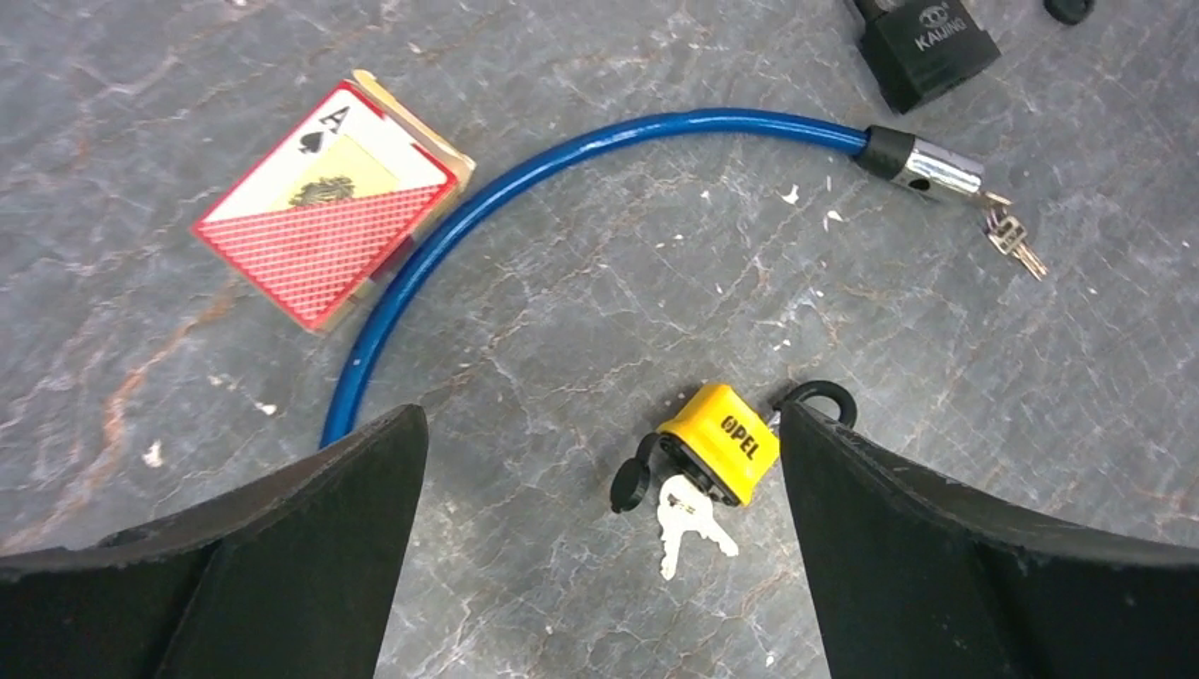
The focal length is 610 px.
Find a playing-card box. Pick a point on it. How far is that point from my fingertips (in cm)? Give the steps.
Where the fingertips would meet: at (601, 418), depth ≈ 14.9 cm
Playing-card box: at (331, 208), depth ≈ 25.5 cm
Ahead = object depth − fingertip depth = 25.5 − 14.9 = 10.6 cm
Right of the fingertips ≈ -11.4 cm
Down from the fingertips ≈ -7.4 cm
Distance = √(ahead² + right² + down²) = √(10.6² + (-11.4)² + (-7.4)²) = 17.2 cm
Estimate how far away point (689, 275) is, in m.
0.30
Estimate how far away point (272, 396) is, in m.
0.26
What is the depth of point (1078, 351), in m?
0.33
